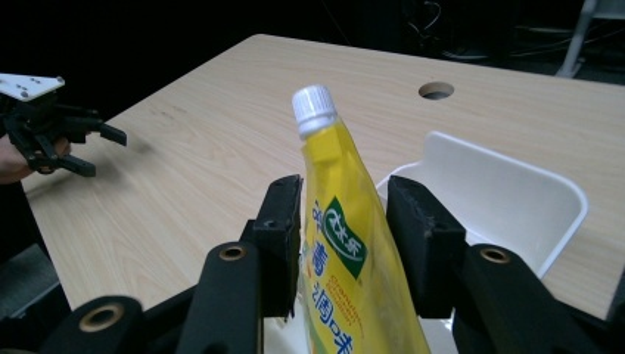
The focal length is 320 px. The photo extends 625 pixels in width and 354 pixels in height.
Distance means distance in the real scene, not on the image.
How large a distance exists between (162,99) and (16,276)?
1.30 metres

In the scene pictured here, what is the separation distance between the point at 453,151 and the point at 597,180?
6.40 inches

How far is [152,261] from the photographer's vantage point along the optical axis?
36.7 cm

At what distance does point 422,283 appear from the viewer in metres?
0.07

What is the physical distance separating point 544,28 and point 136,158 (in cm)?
211.5

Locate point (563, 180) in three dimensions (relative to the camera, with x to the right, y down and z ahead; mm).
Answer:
(166, 3, 210)

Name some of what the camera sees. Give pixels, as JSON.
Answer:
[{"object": "white screw cap", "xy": [314, 108]}]

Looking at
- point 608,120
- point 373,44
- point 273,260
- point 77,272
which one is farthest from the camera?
point 373,44

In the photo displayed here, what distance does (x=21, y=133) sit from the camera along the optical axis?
1.403ft

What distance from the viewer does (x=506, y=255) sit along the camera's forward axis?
0.219 ft

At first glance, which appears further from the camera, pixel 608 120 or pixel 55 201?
pixel 55 201

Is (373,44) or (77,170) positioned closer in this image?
(77,170)

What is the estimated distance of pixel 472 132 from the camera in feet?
1.29

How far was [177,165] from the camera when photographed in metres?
0.49

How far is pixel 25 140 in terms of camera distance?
426 mm

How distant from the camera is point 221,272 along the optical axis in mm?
61

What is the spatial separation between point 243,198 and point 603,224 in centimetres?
36.1

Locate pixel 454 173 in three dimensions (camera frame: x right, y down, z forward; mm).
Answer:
(124, -3, 279)
